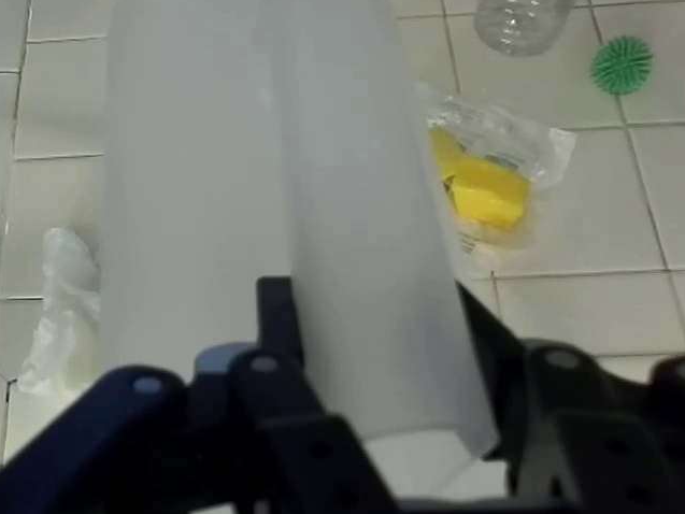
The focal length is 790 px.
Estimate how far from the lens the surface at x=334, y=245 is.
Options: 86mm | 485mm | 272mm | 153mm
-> 153mm
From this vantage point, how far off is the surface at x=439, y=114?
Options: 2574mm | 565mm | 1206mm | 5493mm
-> 565mm
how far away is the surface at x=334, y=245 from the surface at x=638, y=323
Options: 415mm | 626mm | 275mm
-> 415mm
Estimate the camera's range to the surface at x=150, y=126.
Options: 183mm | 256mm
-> 183mm
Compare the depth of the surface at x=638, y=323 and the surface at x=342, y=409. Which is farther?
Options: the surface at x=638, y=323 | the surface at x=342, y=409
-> the surface at x=638, y=323
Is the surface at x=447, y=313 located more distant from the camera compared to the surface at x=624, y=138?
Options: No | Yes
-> No
